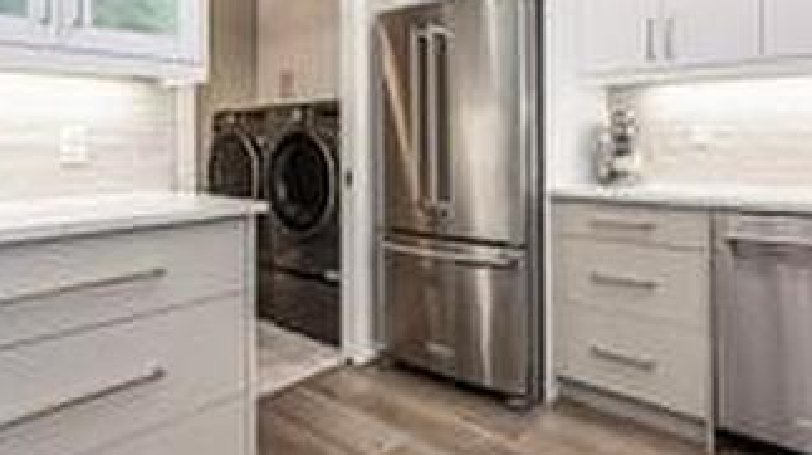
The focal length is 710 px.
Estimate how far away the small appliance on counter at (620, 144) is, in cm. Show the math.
Edge pixels: (618, 104), (617, 184)
Physical size ≈ 36.8 cm
Size in pixels = sqrt((618 - 617)^2 + (184 - 104)^2) = 80 px
Distance = focal length * physical size / size in pixels = 710 * 36.8 / 80 = 326.6 cm
